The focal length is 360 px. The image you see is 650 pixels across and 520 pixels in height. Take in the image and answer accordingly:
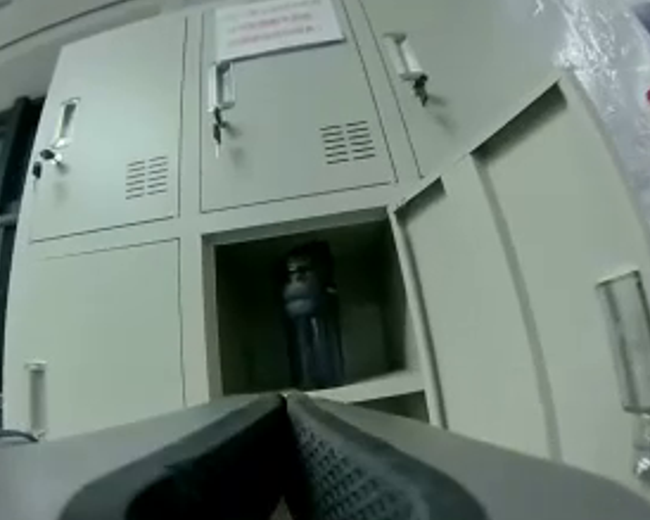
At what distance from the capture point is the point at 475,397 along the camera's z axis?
0.35m

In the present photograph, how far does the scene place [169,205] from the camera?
467mm

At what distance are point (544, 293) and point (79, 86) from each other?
0.78 m

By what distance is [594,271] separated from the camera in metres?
0.24

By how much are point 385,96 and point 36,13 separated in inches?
75.58

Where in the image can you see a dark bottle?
(311, 319)

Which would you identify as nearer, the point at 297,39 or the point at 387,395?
the point at 387,395

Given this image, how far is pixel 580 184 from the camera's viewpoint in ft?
0.78

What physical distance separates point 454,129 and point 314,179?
21.9cm

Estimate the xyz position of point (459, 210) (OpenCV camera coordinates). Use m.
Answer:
(0.135, -0.048, 0.351)

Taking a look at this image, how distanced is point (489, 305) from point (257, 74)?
47.6 centimetres

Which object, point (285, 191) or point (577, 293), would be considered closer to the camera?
point (577, 293)

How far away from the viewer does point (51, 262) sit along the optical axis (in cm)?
44.9

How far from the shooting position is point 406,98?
0.51 m

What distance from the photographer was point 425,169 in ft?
1.55

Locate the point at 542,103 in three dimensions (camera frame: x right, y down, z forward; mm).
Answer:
(180, -122, 256)

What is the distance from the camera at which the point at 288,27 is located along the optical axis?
553mm

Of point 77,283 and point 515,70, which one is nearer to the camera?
point 77,283
